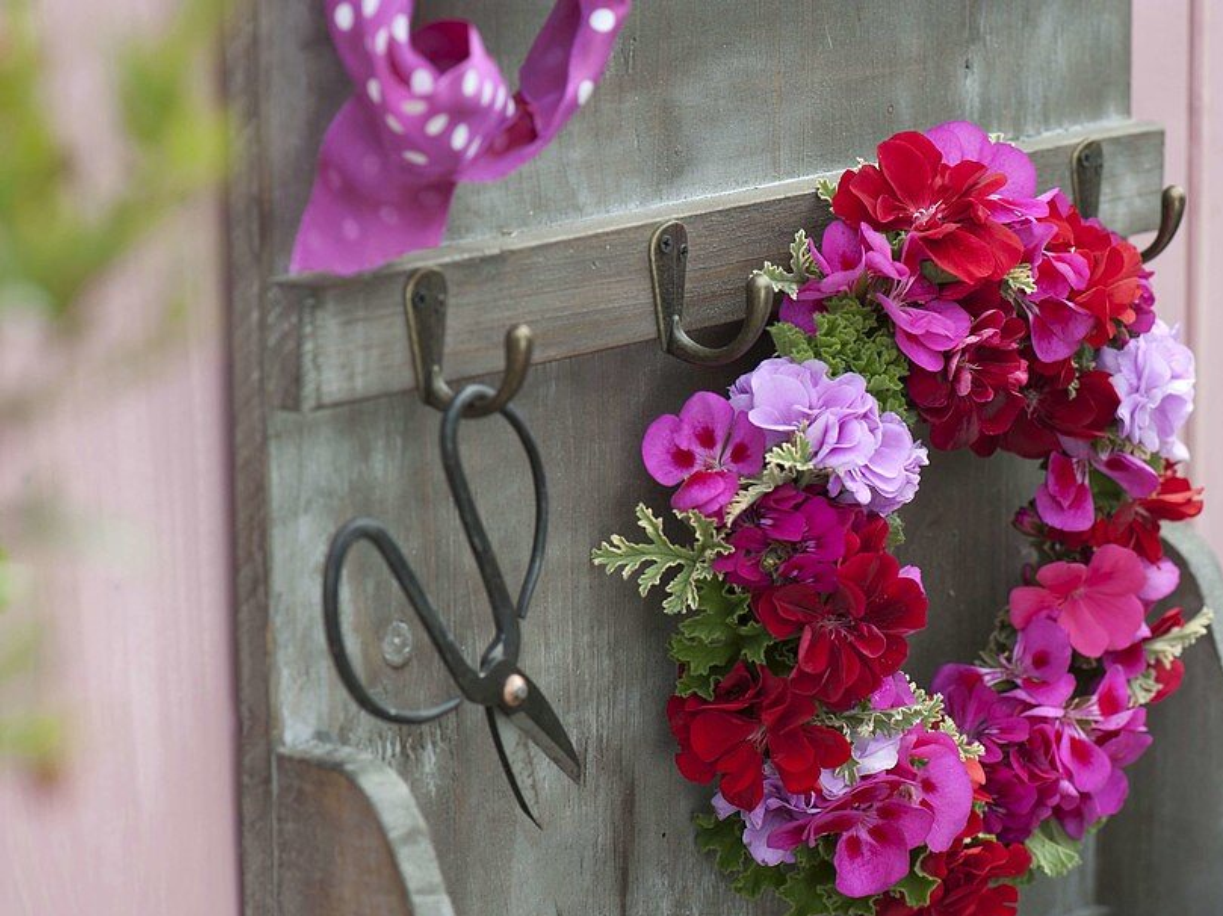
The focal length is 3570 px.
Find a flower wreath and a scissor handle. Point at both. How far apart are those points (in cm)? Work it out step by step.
Flower wreath: at (833, 582), depth ≈ 125.4 cm
Scissor handle: at (476, 525), depth ≈ 119.5 cm
Offset in the image plane ≈ 12.1 cm
Depth offset = 125.4 − 119.5 = 5.9 cm
Total distance = √(offset in the image plane² + depth offset²) = √(12.1² + 5.9²) = 13.5 cm
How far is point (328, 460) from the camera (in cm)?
117.0
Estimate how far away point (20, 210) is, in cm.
76.6
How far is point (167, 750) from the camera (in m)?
1.165
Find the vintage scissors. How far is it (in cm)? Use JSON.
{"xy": [505, 611], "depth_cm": 120.4}
